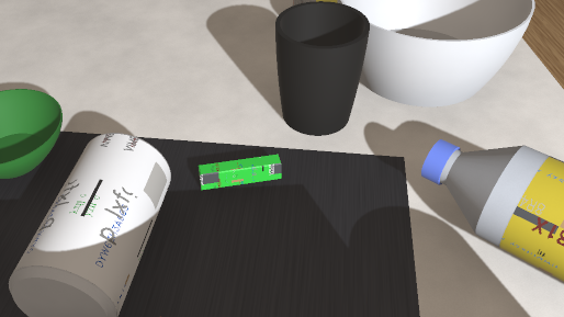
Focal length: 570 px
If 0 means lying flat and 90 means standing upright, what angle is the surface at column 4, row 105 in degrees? ~61°.
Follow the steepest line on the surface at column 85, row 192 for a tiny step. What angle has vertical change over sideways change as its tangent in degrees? ~4°.
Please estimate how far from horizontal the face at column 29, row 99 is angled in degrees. ~67°.
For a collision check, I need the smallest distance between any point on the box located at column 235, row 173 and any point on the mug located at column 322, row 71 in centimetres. ~4.6 centimeters.
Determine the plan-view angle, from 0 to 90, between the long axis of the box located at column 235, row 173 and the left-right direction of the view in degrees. ~13°.
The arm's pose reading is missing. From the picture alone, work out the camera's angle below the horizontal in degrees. ~43°.
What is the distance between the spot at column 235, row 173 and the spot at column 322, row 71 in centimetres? ~10.2 centimeters.
